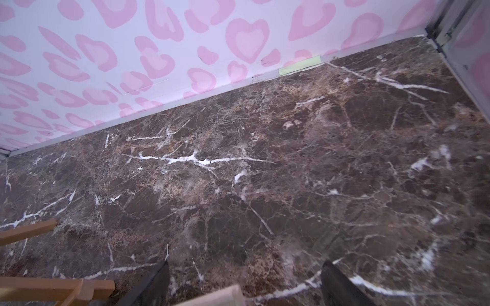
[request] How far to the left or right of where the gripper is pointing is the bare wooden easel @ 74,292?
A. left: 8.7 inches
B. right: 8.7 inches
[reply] A
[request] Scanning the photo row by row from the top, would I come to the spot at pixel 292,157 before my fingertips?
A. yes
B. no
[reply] A
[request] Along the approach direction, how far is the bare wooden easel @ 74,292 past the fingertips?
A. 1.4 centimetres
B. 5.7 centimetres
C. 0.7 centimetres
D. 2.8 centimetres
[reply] B
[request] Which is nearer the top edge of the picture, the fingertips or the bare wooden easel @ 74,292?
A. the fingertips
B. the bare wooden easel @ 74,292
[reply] A
